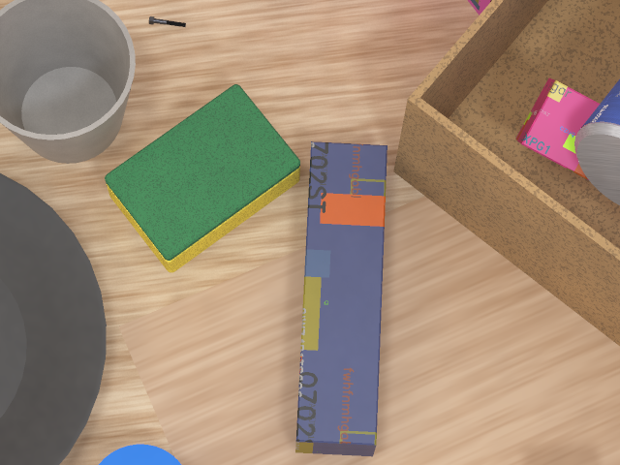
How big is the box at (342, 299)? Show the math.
True span ≈ 17.6 cm
Endpoints: (335, 453), (351, 144)
Span in pixels = √((351 − 335)² + (453 − 144)²) = 309 px
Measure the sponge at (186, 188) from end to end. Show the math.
True span ≈ 9.8 cm
Endpoints: (134, 227), (272, 127)
Span in pixels = √((272 − 134)² + (227 − 127)²) = 170 px
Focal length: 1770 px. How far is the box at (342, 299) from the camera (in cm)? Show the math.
Distance from the camera = focal length × true span / span in pixels = 1770 × 17.6 / 309 = 100.8 cm
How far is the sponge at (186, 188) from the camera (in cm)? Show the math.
Distance from the camera = focal length × true span / span in pixels = 1770 × 9.8 / 170 = 102.0 cm
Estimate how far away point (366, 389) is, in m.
0.974
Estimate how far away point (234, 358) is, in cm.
101.7
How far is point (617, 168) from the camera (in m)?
0.931
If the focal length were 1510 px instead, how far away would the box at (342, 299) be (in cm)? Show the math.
Distance from the camera = focal length × true span / span in pixels = 1510 × 17.6 / 309 = 86.0 cm
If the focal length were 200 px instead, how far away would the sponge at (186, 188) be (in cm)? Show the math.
Distance from the camera = focal length × true span / span in pixels = 200 × 9.8 / 170 = 11.5 cm
